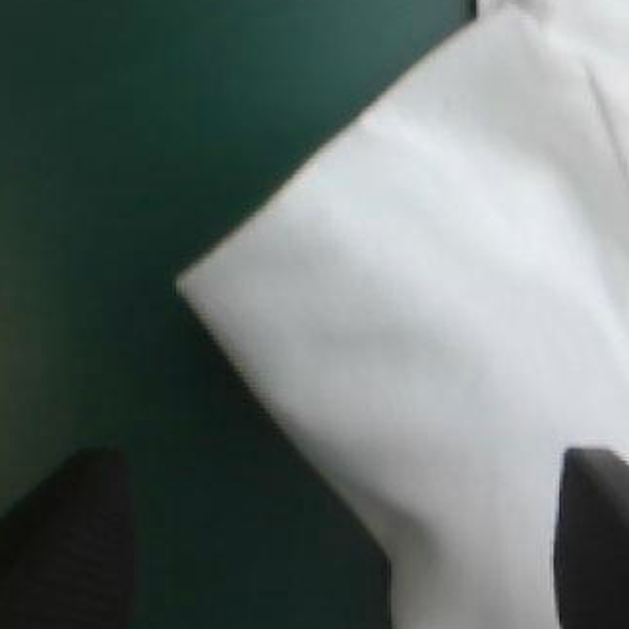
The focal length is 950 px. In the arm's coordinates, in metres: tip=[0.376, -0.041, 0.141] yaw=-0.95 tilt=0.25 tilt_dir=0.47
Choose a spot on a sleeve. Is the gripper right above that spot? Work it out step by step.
Sleeve: pixel (438, 306)
Where the gripper would land: (338, 399)
Gap right in the image: about 0.019 m
Gap up in the image: about 0.017 m
Image right, in the arm's axes = (cos(yaw), sin(yaw)) = (cos(-0.95), sin(-0.95)) = (0.582, -0.813)
Image up, in the arm's axes = (-sin(yaw), cos(yaw)) = (0.813, 0.582)
Move = gap right * image right + gap up * image up = 0.019 * (0.582, -0.813) + 0.017 * (0.813, 0.582) = (0.025, -0.006) m
Target = tip + move = (0.376, -0.041) + (0.025, -0.006) = (0.401, -0.047) m
Length of the move = sqrt(0.025^2 + (-0.006)^2) = 0.026 m
Lined up (within 0.02 m)? 0.026 >= 0.02, so no
